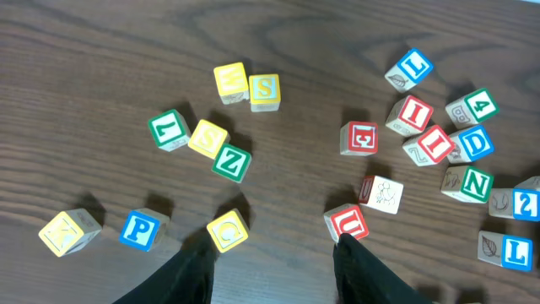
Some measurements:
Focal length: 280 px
1. If someone named the wrong side of the blue-lettered cube at pixel [475, 147] for the yellow block at pixel [228, 228] from the camera's view, which side would a correction say: left or right?
Left
2. If you convert top-origin pixel y to y-up coordinates using y' = height - y, which has the smaller y', the yellow block at pixel [228, 228] or the blue-lettered cube at pixel [475, 147]?
The yellow block
3. Suppose the yellow block at pixel [228, 228] and the blue-lettered cube at pixel [475, 147] swapped positions. From the camera's view, which side of the blue-lettered cube at pixel [475, 147] would the yellow block at pixel [228, 228] sit on, left or right?
Right
4. Which is nearer to bumping into the top border of the picture: the blue-lettered cube at pixel [475, 147] or the yellow block at pixel [228, 228]?
The blue-lettered cube
